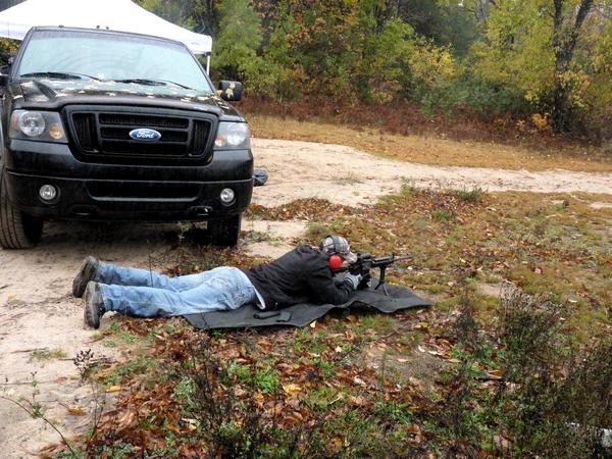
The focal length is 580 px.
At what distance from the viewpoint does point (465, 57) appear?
99.3 feet

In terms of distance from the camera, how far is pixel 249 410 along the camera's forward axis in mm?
2912

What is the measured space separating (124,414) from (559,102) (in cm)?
2354

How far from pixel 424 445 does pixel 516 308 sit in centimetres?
186

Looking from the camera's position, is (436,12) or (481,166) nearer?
(481,166)

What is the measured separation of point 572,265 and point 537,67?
1752 cm

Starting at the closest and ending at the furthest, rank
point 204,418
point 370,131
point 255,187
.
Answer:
point 204,418 → point 255,187 → point 370,131

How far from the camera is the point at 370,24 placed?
2848 centimetres

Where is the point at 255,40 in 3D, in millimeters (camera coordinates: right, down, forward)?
(-2137, -8010, 24406)

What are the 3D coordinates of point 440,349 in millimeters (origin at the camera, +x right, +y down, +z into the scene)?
(1023, 914, 4398)

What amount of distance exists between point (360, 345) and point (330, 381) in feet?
1.99

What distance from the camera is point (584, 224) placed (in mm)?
9234

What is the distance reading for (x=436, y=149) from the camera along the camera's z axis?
17.8 meters

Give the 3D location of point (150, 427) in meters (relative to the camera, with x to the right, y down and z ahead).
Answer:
(-0.82, 1.04, 3.03)

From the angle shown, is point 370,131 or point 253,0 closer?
point 370,131

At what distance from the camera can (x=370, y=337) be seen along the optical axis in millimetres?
4461

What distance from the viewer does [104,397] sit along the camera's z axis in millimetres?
3283

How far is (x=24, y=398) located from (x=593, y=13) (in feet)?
95.2

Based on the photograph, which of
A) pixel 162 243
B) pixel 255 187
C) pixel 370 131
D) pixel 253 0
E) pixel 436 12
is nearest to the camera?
pixel 162 243

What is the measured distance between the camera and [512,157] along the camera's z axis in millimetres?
18047

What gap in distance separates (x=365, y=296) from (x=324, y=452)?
2.33 meters

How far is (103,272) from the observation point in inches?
174

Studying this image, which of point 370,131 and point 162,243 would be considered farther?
point 370,131
